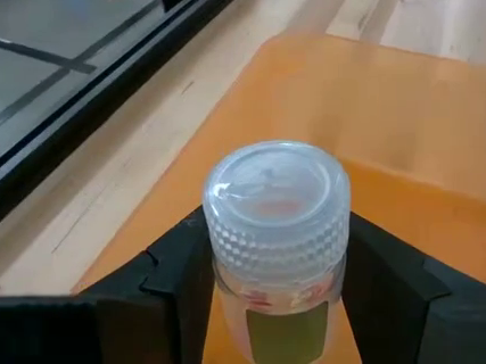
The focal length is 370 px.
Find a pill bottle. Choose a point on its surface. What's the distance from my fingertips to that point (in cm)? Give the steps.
Where the fingertips would meet: pixel (279, 227), depth ≈ 11.0 cm
Pill bottle: pixel (277, 245), depth ≈ 7.6 cm
Ahead = object depth − fingertip depth = 7.6 − 11.0 = -3.4 cm
Right of the fingertips ≈ -0.4 cm
Down from the fingertips ≈ -0.2 cm
Distance = √(ahead² + right² + down²) = √((-3.4)² + (-0.4)² + (-0.2)²) = 3.4 cm
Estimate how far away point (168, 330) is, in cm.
6.2
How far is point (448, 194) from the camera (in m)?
0.191
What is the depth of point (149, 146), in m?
0.226
